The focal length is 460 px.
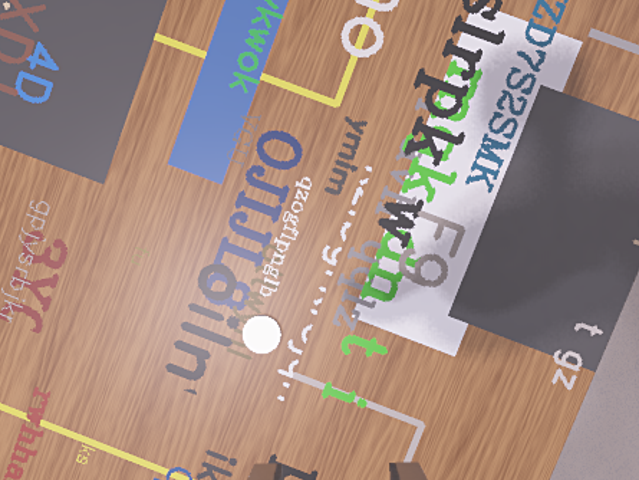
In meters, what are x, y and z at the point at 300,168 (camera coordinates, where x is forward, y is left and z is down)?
(0.254, 0.010, -0.039)

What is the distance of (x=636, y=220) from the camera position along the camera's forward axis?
0.249 m

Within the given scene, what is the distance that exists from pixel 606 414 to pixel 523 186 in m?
0.634

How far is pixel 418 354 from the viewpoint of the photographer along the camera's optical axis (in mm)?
255

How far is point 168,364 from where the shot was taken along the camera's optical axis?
259 mm

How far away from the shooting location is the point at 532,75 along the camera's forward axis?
0.816 ft

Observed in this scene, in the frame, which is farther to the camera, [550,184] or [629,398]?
[629,398]

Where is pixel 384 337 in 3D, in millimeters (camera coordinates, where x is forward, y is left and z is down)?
(255, -36, 54)

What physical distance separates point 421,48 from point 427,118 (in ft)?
0.123

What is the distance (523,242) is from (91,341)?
9.78 inches

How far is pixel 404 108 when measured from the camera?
0.251 meters

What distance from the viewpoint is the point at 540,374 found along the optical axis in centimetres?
25.3

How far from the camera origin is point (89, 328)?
0.260 meters

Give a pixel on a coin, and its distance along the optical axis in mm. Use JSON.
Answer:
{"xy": [262, 334], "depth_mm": 255}

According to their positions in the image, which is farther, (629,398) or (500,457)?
(629,398)

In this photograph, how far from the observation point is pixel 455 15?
24.9 centimetres

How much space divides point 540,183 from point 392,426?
15.6 cm
